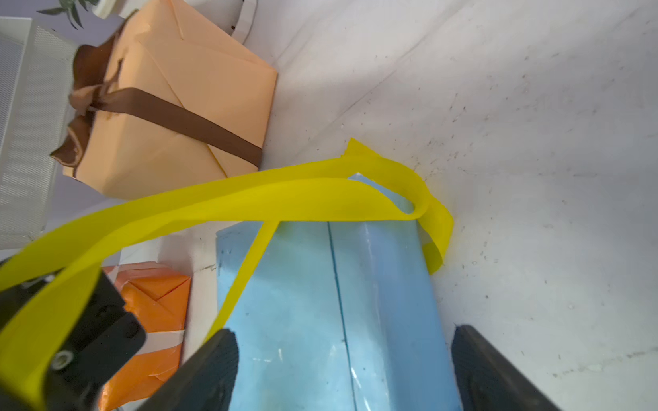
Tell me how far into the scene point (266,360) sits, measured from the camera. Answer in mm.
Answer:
161 millimetres.
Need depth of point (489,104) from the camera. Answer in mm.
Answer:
171 millimetres.
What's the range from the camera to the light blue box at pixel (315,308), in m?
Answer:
0.142 metres.
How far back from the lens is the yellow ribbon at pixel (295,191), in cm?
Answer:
11.9 centimetres.
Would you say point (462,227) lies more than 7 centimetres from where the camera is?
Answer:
Yes.
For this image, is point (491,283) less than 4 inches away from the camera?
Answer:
No.
